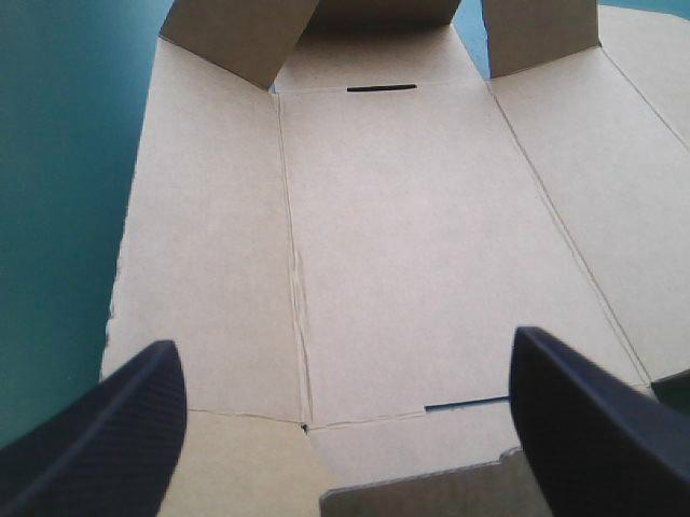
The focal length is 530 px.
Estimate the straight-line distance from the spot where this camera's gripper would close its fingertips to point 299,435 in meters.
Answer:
0.168

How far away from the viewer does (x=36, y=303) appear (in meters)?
0.326

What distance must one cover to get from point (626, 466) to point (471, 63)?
1.592 ft

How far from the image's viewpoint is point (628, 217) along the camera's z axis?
0.385 meters

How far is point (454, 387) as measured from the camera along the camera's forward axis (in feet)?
0.984

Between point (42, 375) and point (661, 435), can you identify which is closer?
point (661, 435)

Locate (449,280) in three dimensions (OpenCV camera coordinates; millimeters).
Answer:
(70, 32, 347)

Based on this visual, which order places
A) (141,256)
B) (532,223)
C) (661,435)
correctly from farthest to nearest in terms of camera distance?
(532,223) → (141,256) → (661,435)

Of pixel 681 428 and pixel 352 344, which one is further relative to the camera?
pixel 352 344

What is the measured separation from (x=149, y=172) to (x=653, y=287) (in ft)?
1.061

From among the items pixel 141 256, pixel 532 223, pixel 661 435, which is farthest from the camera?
pixel 532 223

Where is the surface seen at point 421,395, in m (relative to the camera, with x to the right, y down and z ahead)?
(0.044, 0.091, 0.296)

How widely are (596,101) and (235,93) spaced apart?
1.018 feet

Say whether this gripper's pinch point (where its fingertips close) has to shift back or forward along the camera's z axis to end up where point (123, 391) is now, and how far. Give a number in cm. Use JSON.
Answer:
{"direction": "back", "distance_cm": 2.7}

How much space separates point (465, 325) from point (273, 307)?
11.7 centimetres

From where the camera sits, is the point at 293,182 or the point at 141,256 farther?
the point at 293,182

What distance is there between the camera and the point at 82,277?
1.115 feet

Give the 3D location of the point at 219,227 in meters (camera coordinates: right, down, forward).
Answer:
(-0.075, -0.002, 0.329)

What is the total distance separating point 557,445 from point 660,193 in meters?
0.366

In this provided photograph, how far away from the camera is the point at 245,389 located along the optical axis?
0.889 feet

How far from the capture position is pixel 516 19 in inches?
18.28

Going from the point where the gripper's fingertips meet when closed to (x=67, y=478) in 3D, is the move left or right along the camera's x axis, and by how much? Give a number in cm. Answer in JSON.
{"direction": "left", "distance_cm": 3.8}

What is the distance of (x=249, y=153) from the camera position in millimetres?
396

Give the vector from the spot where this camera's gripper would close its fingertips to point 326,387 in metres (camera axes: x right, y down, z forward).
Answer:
(-0.010, 0.055, 0.177)

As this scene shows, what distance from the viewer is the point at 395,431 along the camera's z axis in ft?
0.929

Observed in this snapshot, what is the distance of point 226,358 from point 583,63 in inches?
16.94

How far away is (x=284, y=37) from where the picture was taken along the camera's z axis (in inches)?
17.05
